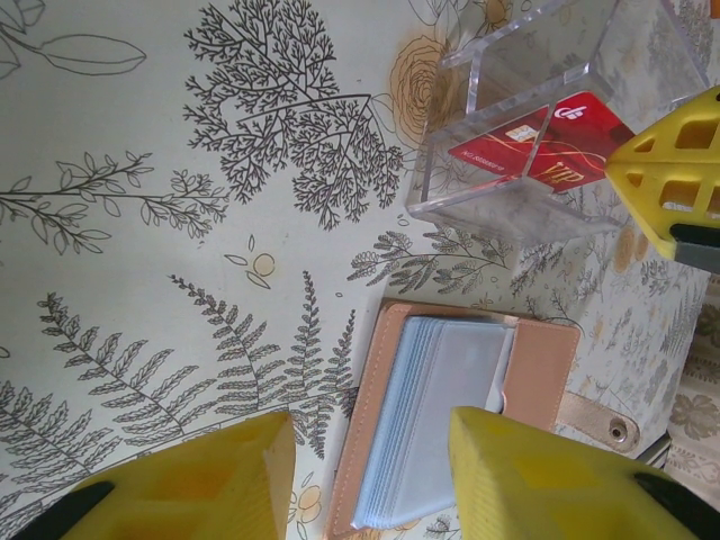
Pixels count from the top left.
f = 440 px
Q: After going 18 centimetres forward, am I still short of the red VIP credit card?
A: no
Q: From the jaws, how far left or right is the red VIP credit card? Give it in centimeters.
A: 7.8 to the right
